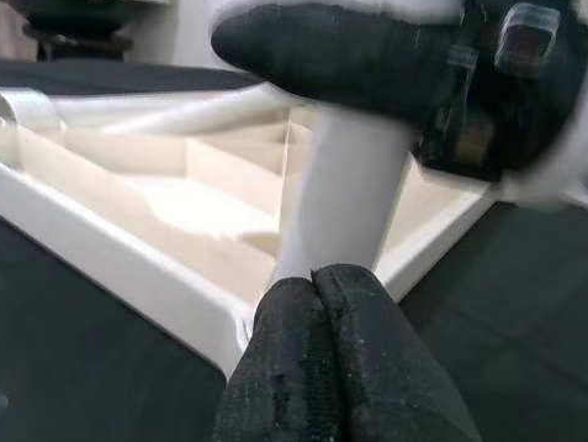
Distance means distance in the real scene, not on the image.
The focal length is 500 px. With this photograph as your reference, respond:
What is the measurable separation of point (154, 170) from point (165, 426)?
0.869 ft

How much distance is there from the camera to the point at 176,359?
22.4 cm

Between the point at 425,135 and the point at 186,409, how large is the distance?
0.14 metres

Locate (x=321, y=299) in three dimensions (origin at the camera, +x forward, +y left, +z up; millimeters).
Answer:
(82, -4, -13)

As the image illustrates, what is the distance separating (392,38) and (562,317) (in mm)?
314

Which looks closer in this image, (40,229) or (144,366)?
(144,366)

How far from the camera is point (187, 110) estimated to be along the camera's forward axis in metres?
0.48

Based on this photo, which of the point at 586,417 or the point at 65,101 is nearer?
the point at 586,417

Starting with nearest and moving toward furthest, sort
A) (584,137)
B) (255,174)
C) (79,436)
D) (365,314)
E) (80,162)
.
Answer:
(365,314)
(584,137)
(79,436)
(80,162)
(255,174)

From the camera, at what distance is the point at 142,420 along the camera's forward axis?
7.61 inches

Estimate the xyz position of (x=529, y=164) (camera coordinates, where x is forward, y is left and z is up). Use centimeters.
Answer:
(13.9, -6.4, 1.5)

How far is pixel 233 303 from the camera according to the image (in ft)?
0.70

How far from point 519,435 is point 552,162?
0.17 metres

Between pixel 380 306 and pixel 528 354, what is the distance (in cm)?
27.7

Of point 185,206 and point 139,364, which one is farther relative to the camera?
point 185,206

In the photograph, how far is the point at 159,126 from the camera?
0.46 meters

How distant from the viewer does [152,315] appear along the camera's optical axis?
0.24 meters

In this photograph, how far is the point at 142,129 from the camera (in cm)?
44.2

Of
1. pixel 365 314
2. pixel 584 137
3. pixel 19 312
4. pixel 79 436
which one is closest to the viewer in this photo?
pixel 365 314

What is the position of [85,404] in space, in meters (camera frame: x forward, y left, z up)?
(0.194, 0.082, -0.072)

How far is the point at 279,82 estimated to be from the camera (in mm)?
141

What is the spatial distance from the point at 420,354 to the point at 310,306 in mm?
18

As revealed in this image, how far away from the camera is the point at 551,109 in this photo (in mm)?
129
